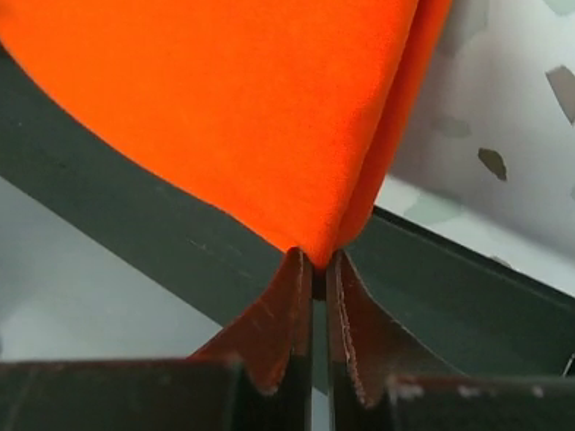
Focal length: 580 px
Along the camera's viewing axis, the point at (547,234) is 14.9 cm out.
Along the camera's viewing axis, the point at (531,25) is 12.1 cm out.
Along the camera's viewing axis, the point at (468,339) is 18.9 cm out.
